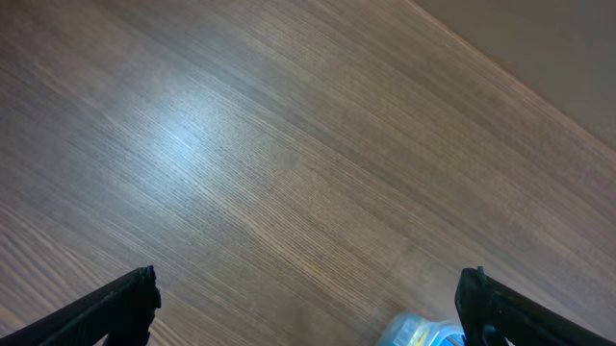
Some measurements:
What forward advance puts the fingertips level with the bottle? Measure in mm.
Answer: About 158 millimeters.
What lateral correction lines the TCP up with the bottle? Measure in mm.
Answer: Right by 111 millimeters.
